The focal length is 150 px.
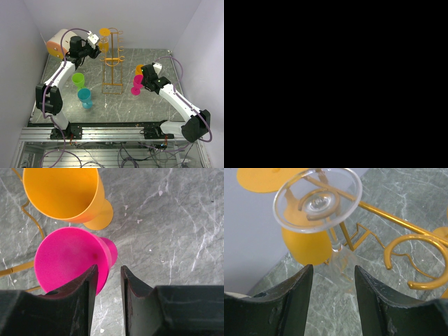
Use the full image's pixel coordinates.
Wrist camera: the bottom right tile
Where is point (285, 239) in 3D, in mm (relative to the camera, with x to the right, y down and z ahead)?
(-74, -18, 218)

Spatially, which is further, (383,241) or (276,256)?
(276,256)

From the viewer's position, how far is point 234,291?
0.442 m

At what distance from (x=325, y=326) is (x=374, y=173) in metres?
0.587

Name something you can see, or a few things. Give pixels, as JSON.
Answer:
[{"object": "clear wine glass", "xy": [317, 198]}, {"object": "orange glass", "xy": [307, 245]}, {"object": "rack", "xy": [403, 223]}]

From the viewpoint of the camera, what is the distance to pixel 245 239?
1.254 feet

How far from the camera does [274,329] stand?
0.228 feet

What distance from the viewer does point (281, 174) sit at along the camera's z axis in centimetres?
13.9

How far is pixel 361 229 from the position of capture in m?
0.492

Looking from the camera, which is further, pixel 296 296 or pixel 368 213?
pixel 368 213

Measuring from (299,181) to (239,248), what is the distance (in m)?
0.341

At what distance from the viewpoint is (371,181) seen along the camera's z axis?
0.581 m

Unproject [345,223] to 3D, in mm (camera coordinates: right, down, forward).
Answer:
(32, -101, 519)

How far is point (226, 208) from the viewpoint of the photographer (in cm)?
31.1

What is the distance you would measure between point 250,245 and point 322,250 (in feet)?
0.886

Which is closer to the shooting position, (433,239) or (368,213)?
(433,239)

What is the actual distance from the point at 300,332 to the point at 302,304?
2.1 cm

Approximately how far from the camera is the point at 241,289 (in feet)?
1.497
